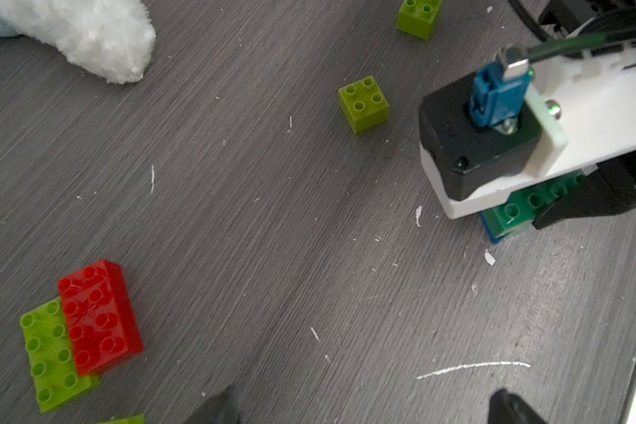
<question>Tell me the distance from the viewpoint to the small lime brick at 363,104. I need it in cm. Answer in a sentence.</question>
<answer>The small lime brick at 363,104 is at a depth of 27.8 cm.</answer>
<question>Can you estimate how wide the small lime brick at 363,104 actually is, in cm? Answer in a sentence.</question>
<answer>The estimated width of the small lime brick at 363,104 is 3.5 cm.</answer>
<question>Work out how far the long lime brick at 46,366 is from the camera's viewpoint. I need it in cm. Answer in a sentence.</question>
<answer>From the viewpoint of this photo, the long lime brick at 46,366 is 22.5 cm away.</answer>
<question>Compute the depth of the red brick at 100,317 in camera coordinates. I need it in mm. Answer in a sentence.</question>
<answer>From where the picture was taken, the red brick at 100,317 is about 228 mm away.</answer>
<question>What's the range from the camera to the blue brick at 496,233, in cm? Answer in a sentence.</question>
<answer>Along the camera's viewing axis, the blue brick at 496,233 is 22.7 cm out.</answer>
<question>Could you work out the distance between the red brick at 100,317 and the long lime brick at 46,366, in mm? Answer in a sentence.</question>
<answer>Going straight from the red brick at 100,317 to the long lime brick at 46,366 covers 43 mm.</answer>
